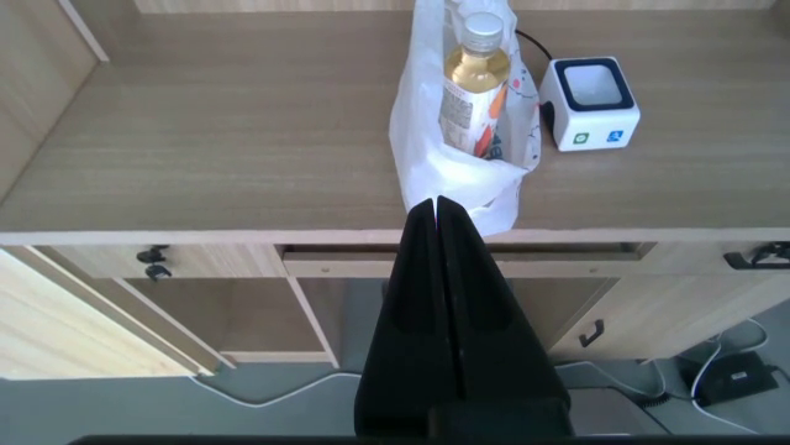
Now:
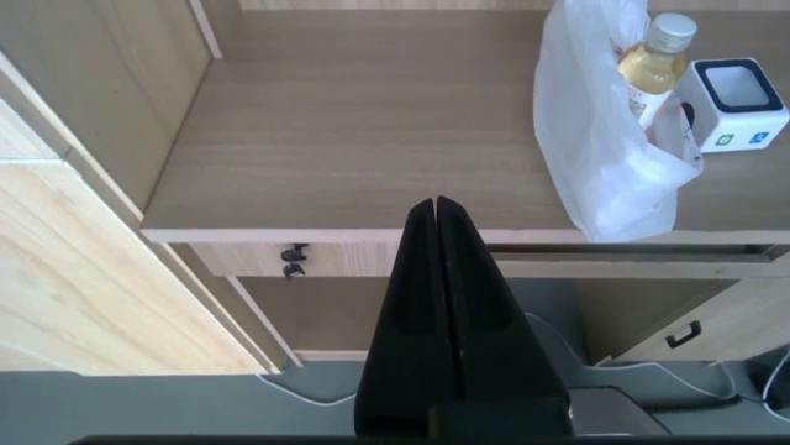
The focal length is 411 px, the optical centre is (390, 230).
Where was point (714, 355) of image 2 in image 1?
[637, 353]
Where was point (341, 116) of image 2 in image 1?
[212, 119]
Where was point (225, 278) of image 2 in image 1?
[112, 280]
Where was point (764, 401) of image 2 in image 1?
[692, 398]
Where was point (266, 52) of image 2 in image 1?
[154, 56]
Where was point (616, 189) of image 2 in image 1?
[427, 188]
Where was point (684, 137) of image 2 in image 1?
[529, 136]
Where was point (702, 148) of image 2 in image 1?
[562, 147]
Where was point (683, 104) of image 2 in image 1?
[543, 103]
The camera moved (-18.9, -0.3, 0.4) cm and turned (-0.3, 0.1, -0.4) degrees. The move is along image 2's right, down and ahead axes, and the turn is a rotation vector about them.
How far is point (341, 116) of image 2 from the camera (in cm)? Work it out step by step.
Same point in image 1: (212, 119)
Lens distortion: small
With the camera's turn undone = (212, 119) rotated by (0.3, -0.1, 0.4) degrees = (212, 115)
Parallax in x = 212 - 341 = -129 px
Pixels from centre = 212 - 390 = -178 px
Depth = (focal length · move right - pixels from centre · move ahead) / parallax = (411 · (-18.9) - (-178) · 0.4) / (-129) = (-7767.9 - (-71.2)) / (-129) = -7696.7 / (-129) = 59.7 cm
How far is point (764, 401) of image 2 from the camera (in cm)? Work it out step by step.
Same point in image 1: (692, 398)
Lens distortion: small
With the camera's turn undone = (692, 398) rotated by (0.3, -0.1, 0.4) degrees = (689, 397)
Parallax in x = 689 - 764 = -75 px
Pixels from centre = 689 - 390 = 299 px
Depth = (focal length · move right - pixels from centre · move ahead) / parallax = (411 · (-18.9) - 299 · 0.4) / (-75) = (-7767.9 - 119.6) / (-75) = -7887.5 / (-75) = 105.2 cm
